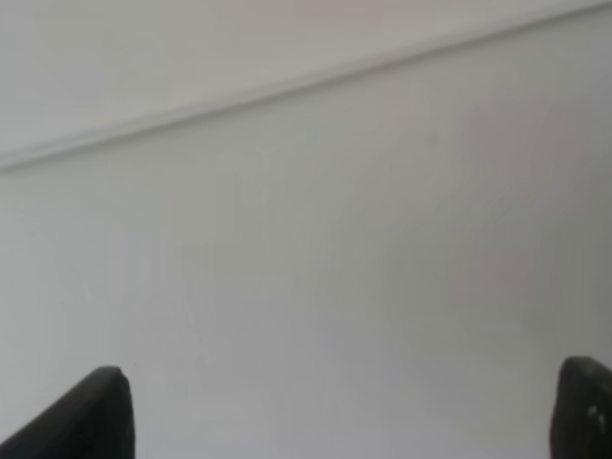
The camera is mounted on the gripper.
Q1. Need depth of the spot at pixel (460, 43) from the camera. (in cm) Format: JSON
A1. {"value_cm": 28.6}

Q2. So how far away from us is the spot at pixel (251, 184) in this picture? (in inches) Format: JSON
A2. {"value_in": 10.3}

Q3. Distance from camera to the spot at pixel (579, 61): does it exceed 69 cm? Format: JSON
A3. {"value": false}

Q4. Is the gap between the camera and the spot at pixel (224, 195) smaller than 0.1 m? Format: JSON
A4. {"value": false}

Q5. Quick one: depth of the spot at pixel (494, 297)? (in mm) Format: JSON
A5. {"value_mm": 273}

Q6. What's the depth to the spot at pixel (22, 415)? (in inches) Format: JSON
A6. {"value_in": 9.2}

